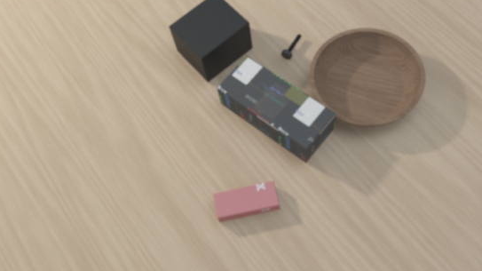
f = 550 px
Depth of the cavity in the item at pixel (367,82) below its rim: 2.0 cm
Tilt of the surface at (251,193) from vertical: 90°
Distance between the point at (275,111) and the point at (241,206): 9.4 cm
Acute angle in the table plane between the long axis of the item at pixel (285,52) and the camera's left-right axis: 58°
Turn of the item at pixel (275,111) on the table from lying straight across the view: 40°
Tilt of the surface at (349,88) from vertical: 90°
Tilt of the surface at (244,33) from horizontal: 90°
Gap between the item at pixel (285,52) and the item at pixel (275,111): 3.6 cm
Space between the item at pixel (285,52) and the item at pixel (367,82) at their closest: 2.8 cm
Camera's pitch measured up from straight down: 25°
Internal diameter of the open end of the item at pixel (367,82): 10.2 cm
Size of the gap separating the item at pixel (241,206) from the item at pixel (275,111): 3.6 cm
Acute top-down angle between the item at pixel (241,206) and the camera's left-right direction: 11°
